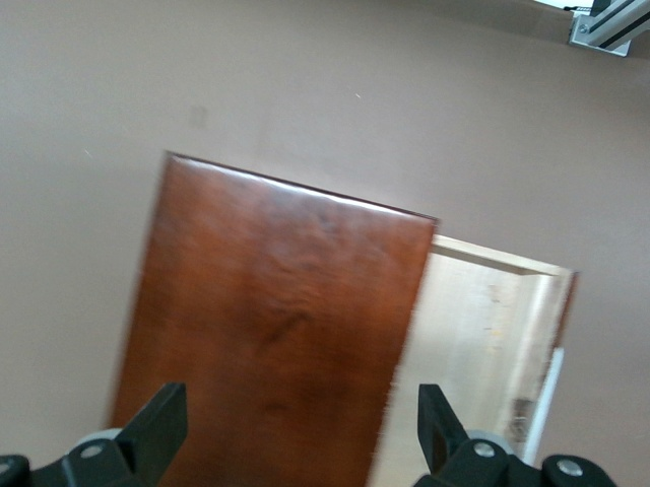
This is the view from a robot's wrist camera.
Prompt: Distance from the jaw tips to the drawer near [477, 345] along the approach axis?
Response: 11.5 inches.

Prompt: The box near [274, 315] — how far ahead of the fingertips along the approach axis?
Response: 7.8 inches.

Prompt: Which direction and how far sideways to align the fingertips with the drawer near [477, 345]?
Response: Right 7.3 inches.

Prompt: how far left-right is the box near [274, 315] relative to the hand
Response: Left 1.5 inches.

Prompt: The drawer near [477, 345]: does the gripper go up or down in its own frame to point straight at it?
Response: Down.

